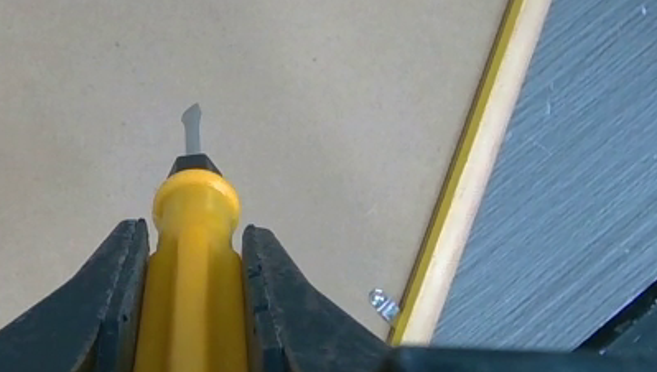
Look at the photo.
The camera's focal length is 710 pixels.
> How far is the spot at (512, 196) from where the picture was taken?
roughly 381 mm
> What's the z-distance of the spot at (209, 308) from the camera?
roughly 95 mm
> Is it the spot at (51, 242) or the spot at (466, 232) that's farther from the camera?
the spot at (466, 232)
